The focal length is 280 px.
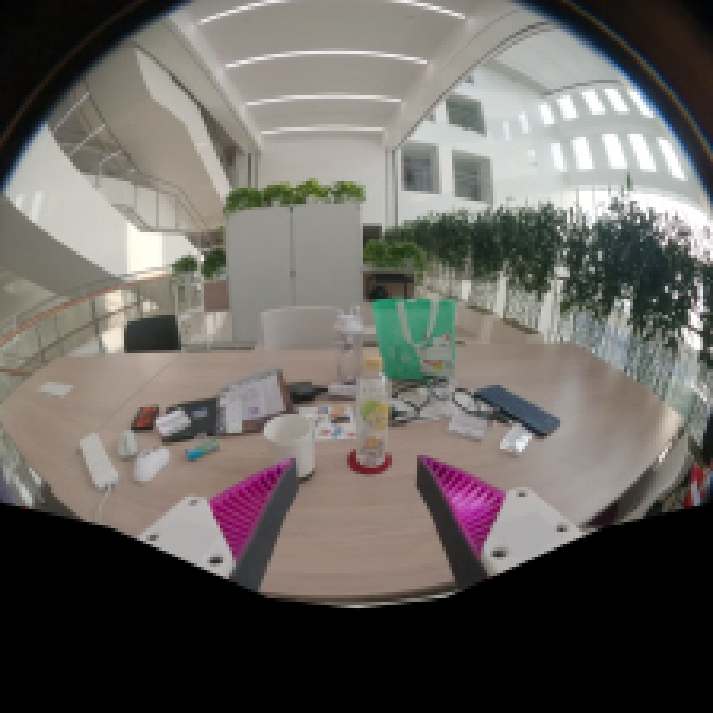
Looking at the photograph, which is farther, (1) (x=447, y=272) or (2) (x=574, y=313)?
(1) (x=447, y=272)

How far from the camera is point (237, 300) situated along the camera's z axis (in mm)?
3033

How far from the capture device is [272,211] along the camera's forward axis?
9.046 ft

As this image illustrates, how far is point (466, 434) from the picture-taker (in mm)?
594

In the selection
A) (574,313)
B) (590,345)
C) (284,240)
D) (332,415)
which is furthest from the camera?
(284,240)

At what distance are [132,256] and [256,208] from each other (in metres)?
2.48

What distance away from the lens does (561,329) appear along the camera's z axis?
2490mm

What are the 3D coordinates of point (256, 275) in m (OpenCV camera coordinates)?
(-1.155, -0.913, 2.970)

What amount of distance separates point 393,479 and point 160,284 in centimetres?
540.8

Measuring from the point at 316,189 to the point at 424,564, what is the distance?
3.43 m

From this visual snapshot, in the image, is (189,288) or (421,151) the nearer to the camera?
(189,288)

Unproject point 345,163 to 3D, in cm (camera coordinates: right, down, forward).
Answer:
(-31.8, -528.9, 639.7)

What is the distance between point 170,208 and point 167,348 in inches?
202.98

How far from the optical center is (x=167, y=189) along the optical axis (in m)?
4.07

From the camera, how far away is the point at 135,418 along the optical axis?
1.934 feet

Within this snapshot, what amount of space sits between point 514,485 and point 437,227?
489.0cm

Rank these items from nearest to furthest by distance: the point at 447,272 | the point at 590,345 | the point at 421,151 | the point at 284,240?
the point at 590,345, the point at 284,240, the point at 447,272, the point at 421,151

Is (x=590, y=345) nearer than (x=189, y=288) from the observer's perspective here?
Yes

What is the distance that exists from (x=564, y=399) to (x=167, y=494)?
109.3cm

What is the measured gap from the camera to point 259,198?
2789 mm

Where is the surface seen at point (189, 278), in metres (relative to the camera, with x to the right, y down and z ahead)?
(-2.120, -0.967, 2.972)

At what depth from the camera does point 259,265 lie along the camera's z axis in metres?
2.94

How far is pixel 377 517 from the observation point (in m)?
0.40
